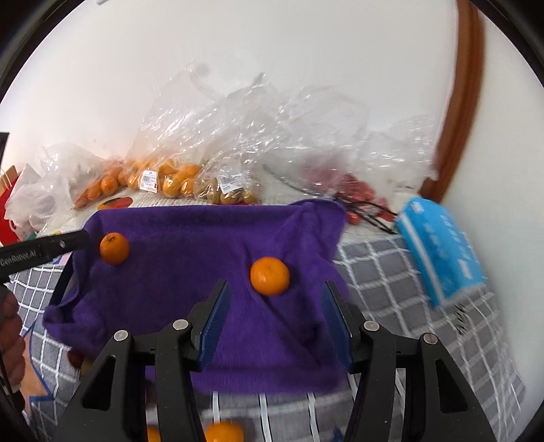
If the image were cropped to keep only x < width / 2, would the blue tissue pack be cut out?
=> yes
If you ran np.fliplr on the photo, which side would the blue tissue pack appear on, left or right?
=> left
